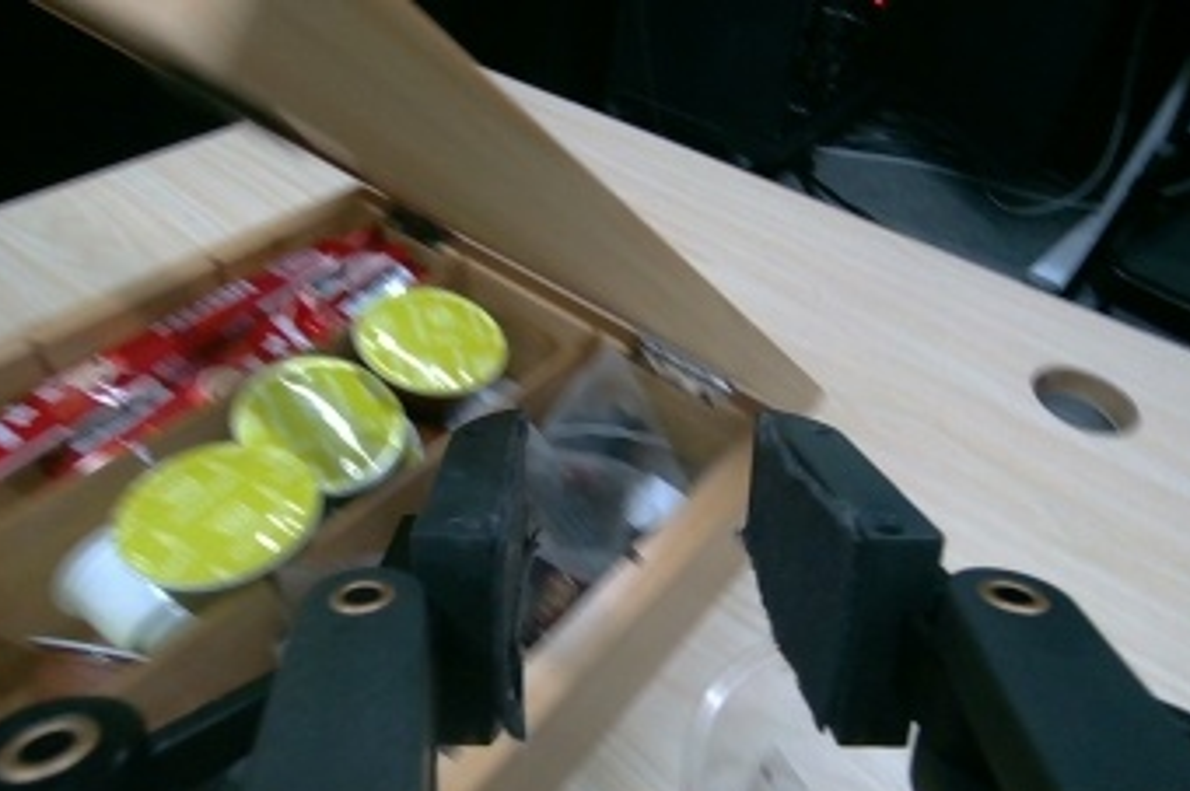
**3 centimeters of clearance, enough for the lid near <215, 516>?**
Nope.

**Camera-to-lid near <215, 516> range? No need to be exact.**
20 centimeters from the camera.

